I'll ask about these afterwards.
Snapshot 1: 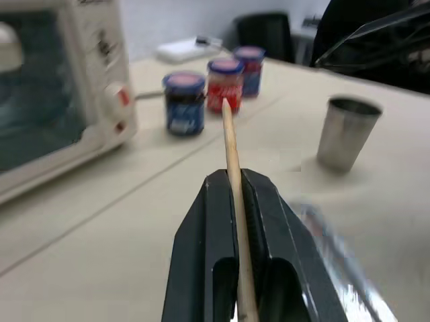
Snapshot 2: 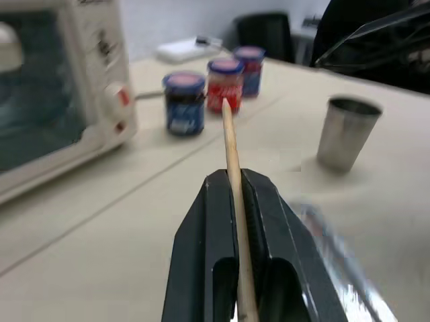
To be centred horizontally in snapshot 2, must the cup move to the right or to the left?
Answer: left
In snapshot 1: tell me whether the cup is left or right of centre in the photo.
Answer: right
